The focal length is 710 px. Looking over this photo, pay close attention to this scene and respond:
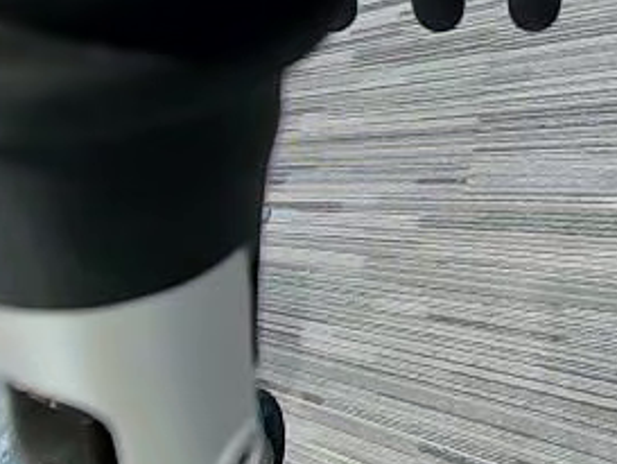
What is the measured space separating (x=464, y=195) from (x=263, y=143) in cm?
80.1

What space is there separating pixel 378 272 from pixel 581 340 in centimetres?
29.0

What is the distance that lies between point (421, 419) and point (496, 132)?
1.140 ft

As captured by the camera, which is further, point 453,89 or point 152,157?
point 453,89

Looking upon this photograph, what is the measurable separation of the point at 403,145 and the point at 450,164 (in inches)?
3.53

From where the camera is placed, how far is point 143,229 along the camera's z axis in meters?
0.07

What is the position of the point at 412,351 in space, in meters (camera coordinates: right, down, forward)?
(0.127, 0.142, 0.865)

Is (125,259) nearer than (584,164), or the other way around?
(125,259)

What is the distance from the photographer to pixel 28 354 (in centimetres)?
8.0

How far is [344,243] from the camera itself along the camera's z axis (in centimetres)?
98.0

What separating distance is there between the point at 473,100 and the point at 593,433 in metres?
0.41

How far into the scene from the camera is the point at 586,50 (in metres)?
0.76

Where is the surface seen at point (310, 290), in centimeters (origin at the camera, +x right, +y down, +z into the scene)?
(0.6, 7.9, 100.9)

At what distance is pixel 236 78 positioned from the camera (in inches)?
2.58

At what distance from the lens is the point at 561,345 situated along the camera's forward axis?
72.7 centimetres

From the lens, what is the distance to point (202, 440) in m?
0.09

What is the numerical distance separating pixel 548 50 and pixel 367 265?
1.174 ft

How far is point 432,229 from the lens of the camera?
87.7 centimetres

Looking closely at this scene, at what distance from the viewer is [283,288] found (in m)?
1.05

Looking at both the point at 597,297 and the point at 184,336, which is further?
the point at 597,297

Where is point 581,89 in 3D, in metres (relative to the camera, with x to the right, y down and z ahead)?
(0.307, -0.159, 0.759)
